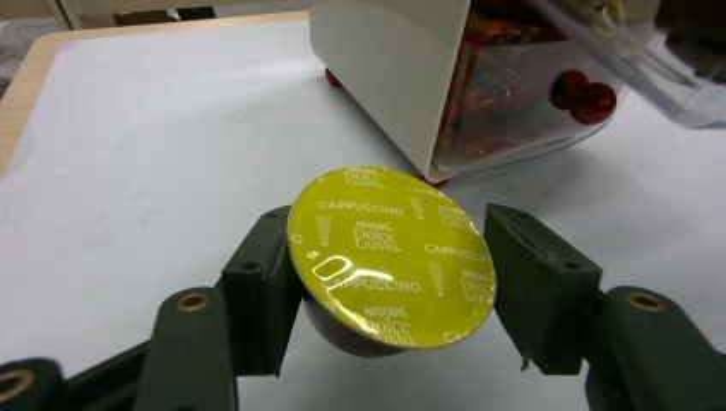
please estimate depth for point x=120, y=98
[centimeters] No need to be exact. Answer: 25
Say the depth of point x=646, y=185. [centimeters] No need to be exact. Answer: 21
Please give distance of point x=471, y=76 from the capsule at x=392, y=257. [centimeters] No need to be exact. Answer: 9
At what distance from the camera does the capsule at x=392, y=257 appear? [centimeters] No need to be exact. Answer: 8
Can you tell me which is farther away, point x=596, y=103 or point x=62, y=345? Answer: point x=596, y=103
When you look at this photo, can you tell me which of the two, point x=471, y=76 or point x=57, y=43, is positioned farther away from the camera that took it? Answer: point x=57, y=43
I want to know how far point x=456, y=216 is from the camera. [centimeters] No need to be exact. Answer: 10
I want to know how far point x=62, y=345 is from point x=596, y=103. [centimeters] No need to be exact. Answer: 22
